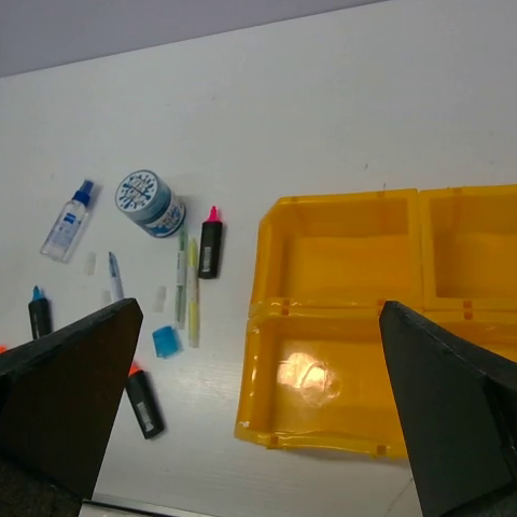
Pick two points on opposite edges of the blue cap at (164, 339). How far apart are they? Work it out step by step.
Physical size ≈ 3.6 cm
Edges: (160, 328), (170, 355)
Apparent size = sqrt((170 - 160)^2 + (355 - 328)^2) = 29 px
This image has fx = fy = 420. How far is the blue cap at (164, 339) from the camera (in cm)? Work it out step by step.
Distance from the camera = focal length * physical size / apparent size = 420 * 3.6 / 29 = 52.1 cm
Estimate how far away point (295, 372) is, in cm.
44.5
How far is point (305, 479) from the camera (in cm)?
40.5
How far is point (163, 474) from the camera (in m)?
0.447
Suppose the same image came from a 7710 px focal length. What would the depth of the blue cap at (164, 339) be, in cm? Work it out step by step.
Distance from the camera = focal length * physical size / apparent size = 7710 * 3.6 / 29 = 957.1 cm
